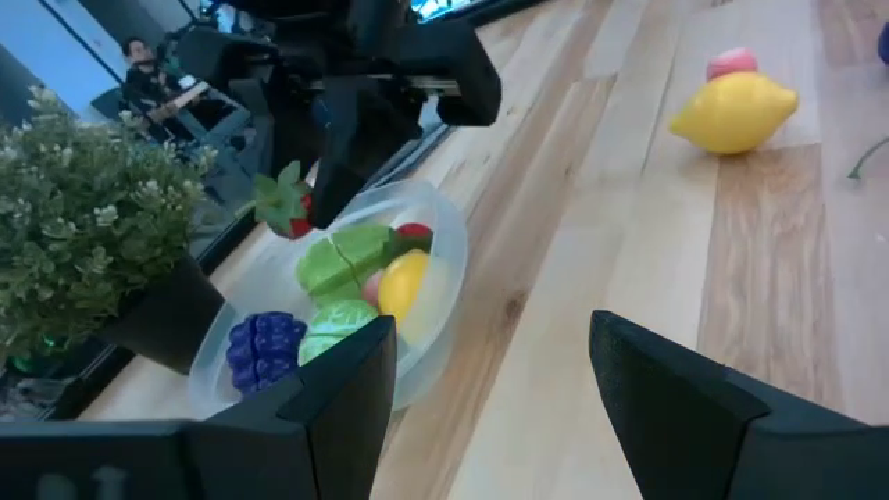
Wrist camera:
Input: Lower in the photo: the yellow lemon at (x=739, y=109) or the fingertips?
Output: the fingertips
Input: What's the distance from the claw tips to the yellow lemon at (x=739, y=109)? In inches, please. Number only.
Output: 8.8
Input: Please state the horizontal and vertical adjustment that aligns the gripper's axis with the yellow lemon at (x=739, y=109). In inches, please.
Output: right by 5.8 / up by 1.8
